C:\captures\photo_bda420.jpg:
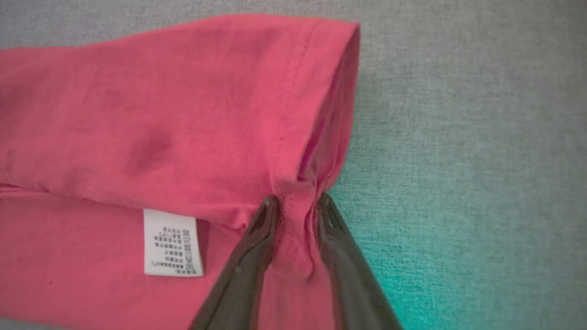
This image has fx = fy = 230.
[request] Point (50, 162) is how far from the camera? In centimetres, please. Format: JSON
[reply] {"estimate_cm": 9.5}
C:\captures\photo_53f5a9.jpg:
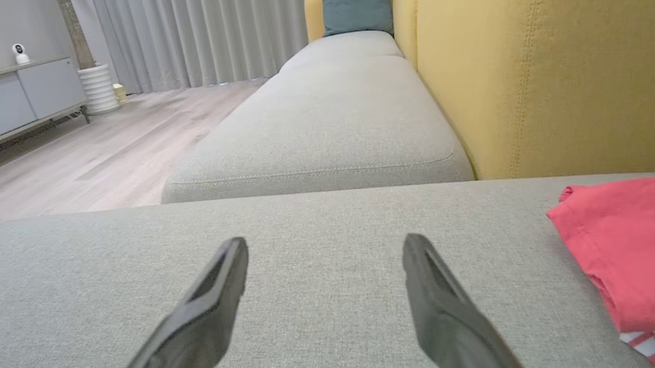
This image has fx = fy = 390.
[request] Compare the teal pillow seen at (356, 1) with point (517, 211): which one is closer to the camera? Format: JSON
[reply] {"estimate": "point (517, 211)"}
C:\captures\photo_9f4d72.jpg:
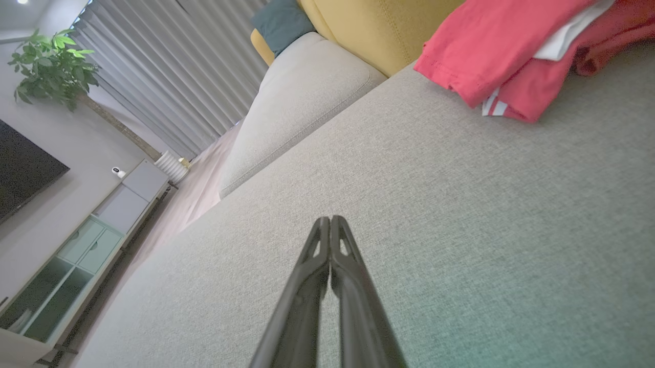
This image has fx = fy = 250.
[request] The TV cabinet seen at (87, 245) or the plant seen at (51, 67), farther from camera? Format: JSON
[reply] {"estimate": "plant"}
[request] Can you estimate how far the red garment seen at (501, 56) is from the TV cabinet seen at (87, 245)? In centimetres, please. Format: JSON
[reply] {"estimate_cm": 274.1}
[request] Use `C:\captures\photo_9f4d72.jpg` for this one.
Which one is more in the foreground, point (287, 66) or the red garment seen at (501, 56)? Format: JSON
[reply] {"estimate": "red garment seen at (501, 56)"}
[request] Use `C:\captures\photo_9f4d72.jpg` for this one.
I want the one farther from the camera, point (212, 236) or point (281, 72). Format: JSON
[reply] {"estimate": "point (281, 72)"}
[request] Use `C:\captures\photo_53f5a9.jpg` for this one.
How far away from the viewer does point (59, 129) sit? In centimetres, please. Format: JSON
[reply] {"estimate_cm": 298.6}
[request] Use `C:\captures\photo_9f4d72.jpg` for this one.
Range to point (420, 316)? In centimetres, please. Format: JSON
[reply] {"estimate_cm": 14.5}
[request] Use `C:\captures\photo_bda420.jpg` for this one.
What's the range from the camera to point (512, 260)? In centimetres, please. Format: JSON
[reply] {"estimate_cm": 8.7}
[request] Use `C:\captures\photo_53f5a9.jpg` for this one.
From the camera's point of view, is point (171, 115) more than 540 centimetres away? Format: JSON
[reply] {"estimate": false}
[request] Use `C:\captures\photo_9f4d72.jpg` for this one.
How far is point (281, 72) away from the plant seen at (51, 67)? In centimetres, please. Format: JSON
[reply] {"estimate_cm": 283.3}
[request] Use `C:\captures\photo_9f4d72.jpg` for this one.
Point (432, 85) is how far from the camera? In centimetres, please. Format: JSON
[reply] {"estimate_cm": 28.5}
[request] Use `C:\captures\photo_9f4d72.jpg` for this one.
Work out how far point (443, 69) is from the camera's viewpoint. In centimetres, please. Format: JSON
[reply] {"estimate_cm": 24.1}
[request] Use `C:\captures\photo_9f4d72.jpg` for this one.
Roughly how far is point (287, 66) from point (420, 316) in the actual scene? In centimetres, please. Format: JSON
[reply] {"estimate_cm": 144.0}
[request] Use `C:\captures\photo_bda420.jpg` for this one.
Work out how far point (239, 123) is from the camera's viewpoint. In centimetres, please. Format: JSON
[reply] {"estimate_cm": 9.7}
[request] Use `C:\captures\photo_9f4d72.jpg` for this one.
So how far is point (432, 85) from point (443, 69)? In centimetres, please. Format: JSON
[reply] {"estimate_cm": 4.4}
